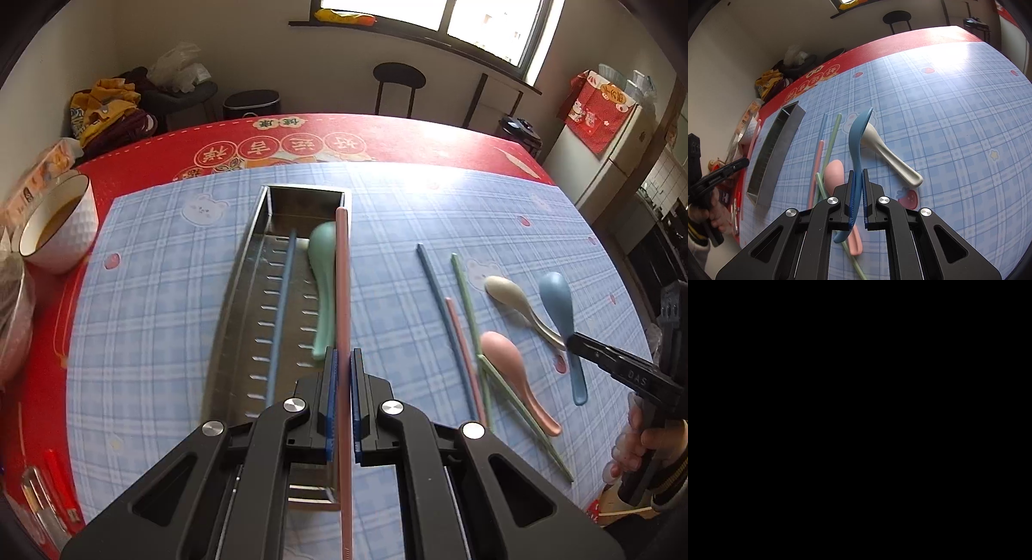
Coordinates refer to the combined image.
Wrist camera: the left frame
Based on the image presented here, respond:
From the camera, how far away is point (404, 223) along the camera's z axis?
0.31 meters

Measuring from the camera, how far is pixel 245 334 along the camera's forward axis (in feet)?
0.70

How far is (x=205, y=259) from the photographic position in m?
0.25

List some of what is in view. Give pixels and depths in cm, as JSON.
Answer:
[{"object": "slim blue chopstick", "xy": [282, 310], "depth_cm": 22.9}, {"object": "long pink plastic chopstick", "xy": [342, 276], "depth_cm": 12.8}, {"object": "long perforated steel tray", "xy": [254, 276], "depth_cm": 24.5}]

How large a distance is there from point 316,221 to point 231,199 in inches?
4.59

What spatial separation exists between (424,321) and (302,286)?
0.395 ft

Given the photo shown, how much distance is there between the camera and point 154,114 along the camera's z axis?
1.875 feet

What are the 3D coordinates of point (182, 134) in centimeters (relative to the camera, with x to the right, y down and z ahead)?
(-31.2, -29.7, 38.9)

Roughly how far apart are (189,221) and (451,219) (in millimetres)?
335

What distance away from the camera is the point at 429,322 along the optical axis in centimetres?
24.4

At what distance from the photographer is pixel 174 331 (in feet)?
0.67

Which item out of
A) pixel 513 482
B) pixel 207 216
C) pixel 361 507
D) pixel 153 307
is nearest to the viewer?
pixel 513 482

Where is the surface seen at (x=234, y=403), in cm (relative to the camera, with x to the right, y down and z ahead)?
(-8.5, 9.2, 18.2)

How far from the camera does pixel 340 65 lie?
0.87 metres

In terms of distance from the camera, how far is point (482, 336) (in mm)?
239

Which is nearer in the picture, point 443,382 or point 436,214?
point 443,382

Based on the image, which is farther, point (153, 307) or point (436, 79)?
point (436, 79)

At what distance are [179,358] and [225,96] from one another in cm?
116.3
